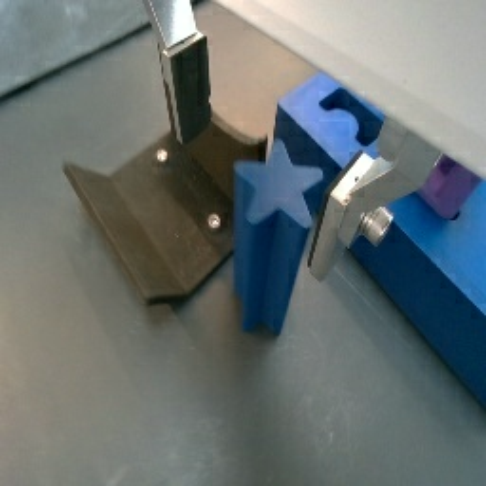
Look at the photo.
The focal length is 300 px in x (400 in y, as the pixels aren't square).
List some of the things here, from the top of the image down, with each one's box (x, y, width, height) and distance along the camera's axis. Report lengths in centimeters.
- blue shape sorting board: [275, 74, 211, 332]; 18.3 cm
- black metal bracket: [65, 116, 201, 188]; 24.8 cm
- blue star-shaped block: [235, 140, 88, 194]; 13.7 cm
- purple block: [420, 156, 60, 62]; 18.6 cm

